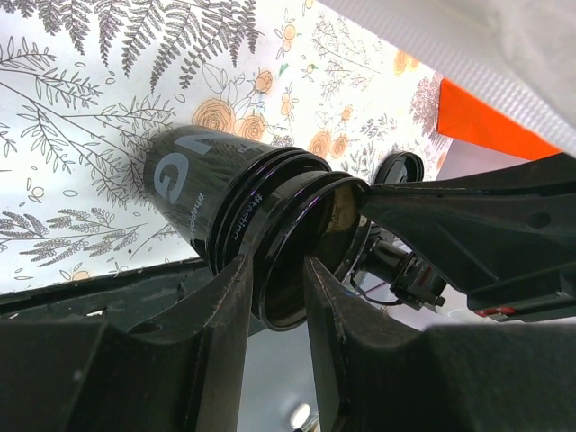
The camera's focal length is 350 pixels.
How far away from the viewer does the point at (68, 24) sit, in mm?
170 millimeters or so.
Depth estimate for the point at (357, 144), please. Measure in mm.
438 millimeters or so.
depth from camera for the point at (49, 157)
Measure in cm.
That's 18.8 centimeters.
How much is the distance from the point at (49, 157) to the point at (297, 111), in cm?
Looks like 20.6 centimeters.
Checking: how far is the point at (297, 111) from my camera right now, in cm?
That's 32.5 centimeters.
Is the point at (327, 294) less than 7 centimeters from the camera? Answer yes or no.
no
